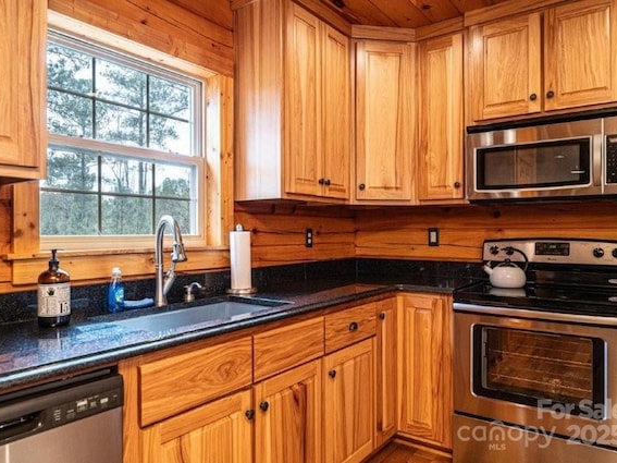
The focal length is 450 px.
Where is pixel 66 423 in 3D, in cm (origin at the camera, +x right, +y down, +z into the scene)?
(-56, 45, 103)

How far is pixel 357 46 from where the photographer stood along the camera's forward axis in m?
2.68

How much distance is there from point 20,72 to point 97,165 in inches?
26.7

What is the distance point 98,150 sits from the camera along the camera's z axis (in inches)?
72.4

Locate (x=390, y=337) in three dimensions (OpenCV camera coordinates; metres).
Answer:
(0.45, 0.58, 2.45)

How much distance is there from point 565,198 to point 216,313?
5.97 ft

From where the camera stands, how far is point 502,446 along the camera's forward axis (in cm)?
219

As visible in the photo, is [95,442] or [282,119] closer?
[95,442]

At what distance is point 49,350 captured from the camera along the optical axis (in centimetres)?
113

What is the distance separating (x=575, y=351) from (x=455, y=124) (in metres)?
1.34

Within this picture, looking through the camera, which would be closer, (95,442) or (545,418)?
(95,442)

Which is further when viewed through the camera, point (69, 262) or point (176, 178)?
point (176, 178)

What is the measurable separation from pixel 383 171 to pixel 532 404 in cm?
145

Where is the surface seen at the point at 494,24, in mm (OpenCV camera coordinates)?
(1023, -1138, 2474)

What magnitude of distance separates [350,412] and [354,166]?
4.50ft

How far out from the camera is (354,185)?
8.82 ft

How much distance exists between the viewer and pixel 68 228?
68.6 inches

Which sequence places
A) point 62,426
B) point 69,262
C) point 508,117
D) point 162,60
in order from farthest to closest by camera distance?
point 508,117
point 162,60
point 69,262
point 62,426

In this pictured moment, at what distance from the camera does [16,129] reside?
1.20 metres

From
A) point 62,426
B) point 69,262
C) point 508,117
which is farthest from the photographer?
point 508,117

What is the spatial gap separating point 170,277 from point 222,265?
0.40 metres

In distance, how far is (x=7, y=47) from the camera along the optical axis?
117 cm

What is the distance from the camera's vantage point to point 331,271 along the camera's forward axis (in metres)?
2.98
